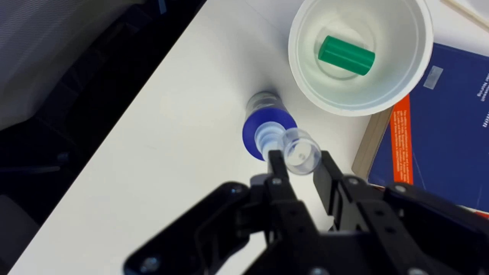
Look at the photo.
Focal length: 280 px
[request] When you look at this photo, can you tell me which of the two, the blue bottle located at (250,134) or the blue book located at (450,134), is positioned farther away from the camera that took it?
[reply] The blue book.
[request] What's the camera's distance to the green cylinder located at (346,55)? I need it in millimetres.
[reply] 338 mm.
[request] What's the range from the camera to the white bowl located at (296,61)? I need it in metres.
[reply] 0.318 m.
